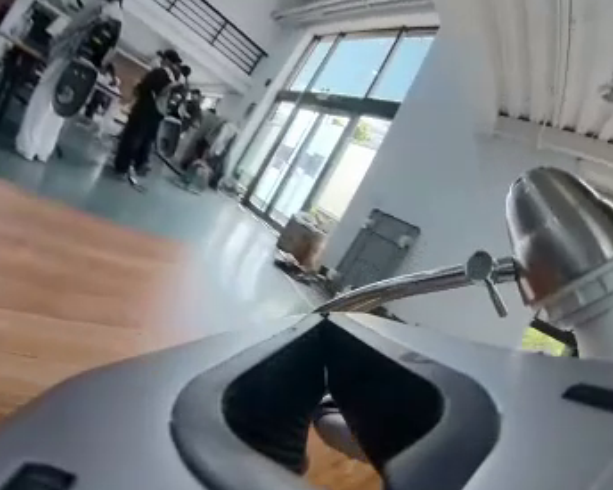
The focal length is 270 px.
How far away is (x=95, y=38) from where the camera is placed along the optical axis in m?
1.33

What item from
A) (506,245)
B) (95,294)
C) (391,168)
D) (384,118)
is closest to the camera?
(95,294)

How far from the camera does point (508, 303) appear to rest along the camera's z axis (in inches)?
86.80

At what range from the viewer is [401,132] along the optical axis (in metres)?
3.24

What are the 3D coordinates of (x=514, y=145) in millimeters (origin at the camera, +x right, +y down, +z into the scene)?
(2272, -990, 2316)

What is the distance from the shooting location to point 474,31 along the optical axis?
4.377ft

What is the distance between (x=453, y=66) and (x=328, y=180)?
2616 millimetres

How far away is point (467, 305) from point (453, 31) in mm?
2450

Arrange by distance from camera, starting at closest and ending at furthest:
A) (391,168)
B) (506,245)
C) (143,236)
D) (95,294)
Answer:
(95,294) < (143,236) < (506,245) < (391,168)

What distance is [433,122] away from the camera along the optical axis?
2965 mm

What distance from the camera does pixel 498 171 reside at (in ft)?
7.93

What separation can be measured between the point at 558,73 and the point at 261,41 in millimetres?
6689

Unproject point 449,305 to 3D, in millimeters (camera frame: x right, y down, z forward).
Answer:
(1420, 656, 2544)

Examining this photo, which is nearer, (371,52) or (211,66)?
(371,52)

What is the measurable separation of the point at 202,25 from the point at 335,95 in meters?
3.72

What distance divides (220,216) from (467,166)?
131.21 inches

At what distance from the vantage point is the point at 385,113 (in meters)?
3.79

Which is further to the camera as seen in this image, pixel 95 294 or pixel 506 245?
pixel 506 245

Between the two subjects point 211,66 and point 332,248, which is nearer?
point 332,248

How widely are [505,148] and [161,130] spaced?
3.80m

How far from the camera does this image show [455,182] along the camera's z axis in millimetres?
2709

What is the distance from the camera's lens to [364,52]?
4339 mm

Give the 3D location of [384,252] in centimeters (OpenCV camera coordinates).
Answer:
(88.3, 9.8, 304.0)
